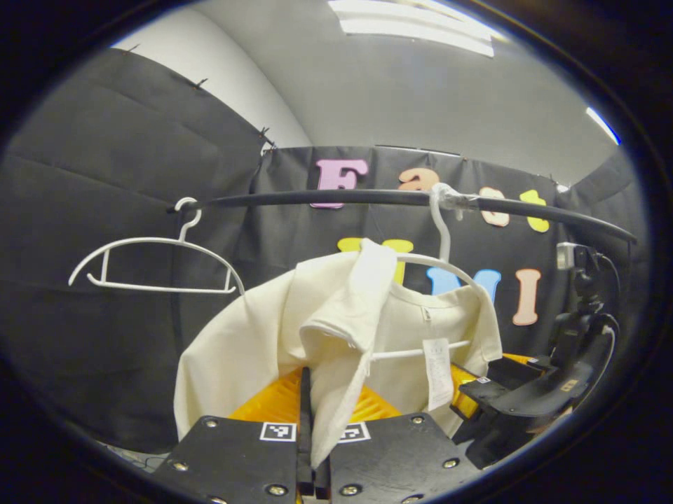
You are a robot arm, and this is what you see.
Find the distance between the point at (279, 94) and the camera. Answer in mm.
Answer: 1665
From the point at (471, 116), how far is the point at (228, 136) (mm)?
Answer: 2255
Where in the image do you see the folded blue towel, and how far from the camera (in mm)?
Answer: not visible
